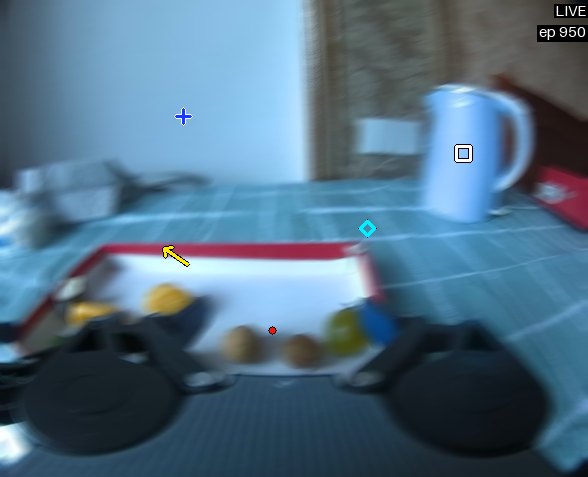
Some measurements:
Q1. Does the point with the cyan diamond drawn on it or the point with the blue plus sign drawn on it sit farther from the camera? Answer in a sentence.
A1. The point with the blue plus sign drawn on it is more distant.

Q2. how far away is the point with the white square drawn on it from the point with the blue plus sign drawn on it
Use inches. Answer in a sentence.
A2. The distance is about 26 inches.

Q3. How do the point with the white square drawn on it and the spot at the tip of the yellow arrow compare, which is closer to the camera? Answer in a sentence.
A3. The spot at the tip of the yellow arrow is nearer.

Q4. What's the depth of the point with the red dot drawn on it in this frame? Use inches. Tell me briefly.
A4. Maybe 9 inches.

